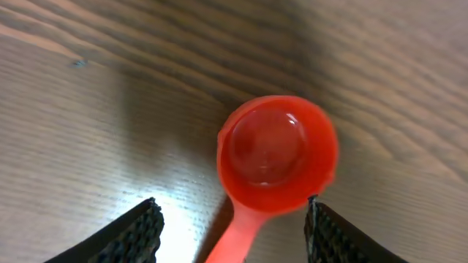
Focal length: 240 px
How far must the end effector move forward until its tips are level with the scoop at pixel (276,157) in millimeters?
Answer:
60
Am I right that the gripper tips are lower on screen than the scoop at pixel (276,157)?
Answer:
yes
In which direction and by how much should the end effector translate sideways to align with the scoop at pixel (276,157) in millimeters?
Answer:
right: 27
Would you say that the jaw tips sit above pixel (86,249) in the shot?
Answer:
yes
